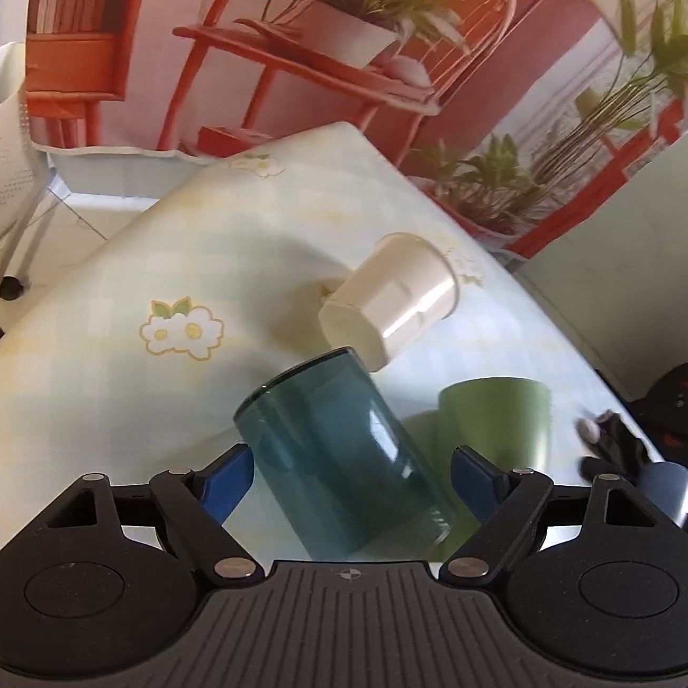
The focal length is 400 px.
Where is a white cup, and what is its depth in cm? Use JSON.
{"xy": [394, 305], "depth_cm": 19.7}
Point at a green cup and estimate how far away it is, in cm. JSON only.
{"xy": [499, 418], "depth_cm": 18.7}
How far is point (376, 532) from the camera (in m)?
0.12
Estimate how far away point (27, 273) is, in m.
0.57
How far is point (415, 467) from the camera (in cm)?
13.7
